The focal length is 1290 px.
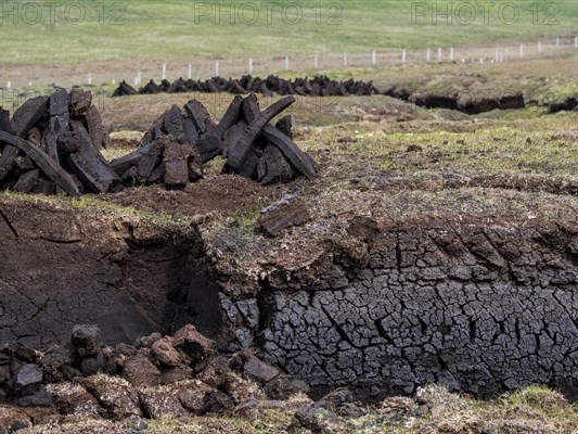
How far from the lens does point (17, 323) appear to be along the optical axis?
1263cm

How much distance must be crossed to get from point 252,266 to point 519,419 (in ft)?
11.9

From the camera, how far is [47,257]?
43.4ft

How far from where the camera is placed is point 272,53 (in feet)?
221

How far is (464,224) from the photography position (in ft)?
40.5

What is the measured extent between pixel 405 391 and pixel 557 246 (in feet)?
6.98

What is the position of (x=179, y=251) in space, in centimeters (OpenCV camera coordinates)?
(-115, 36, 1350)

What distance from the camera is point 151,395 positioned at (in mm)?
9603

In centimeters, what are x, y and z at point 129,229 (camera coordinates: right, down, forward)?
(-166, 13, 1348)

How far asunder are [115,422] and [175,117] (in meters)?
8.37

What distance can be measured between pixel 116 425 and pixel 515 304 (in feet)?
14.7

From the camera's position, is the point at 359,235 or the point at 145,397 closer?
the point at 145,397

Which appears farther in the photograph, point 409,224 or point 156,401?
point 409,224

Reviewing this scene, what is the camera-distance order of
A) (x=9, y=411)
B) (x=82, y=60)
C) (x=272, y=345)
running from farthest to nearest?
(x=82, y=60) → (x=272, y=345) → (x=9, y=411)

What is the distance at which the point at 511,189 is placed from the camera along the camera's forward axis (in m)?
13.3

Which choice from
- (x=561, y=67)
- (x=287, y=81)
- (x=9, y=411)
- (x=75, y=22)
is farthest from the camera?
(x=75, y=22)

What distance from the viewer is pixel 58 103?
620 inches

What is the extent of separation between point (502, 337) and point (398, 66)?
39.0 m

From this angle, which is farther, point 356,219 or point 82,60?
point 82,60

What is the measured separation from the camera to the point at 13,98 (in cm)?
3472

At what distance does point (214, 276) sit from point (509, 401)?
331 centimetres

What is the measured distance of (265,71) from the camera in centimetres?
4979

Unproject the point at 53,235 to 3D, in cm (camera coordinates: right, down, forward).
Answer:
(-242, 20, 1330)
